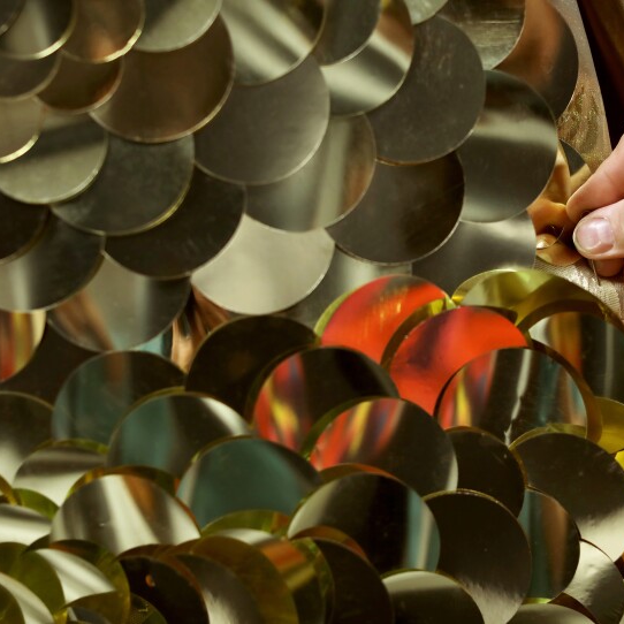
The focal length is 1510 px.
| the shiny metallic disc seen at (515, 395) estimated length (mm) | 60 |
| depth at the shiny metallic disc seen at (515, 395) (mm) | 609 |
